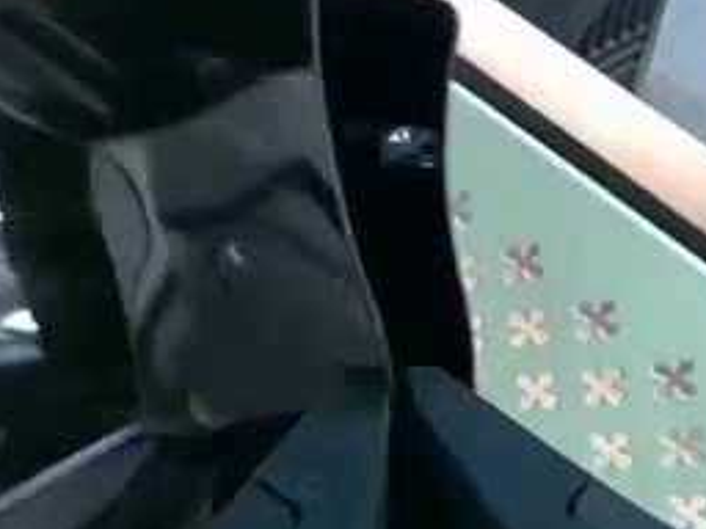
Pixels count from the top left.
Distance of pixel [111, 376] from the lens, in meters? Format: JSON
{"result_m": 0.136}
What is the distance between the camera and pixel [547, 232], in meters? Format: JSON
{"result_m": 0.161}
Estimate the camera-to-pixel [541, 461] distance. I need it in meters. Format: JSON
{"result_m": 0.079}
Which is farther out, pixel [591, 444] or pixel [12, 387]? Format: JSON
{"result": "pixel [591, 444]"}
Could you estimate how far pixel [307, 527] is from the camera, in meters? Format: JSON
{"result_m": 0.067}
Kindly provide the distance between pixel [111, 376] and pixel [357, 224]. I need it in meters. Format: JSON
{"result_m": 0.045}
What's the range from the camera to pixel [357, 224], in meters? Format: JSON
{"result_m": 0.127}
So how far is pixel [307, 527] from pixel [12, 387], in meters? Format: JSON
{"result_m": 0.085}
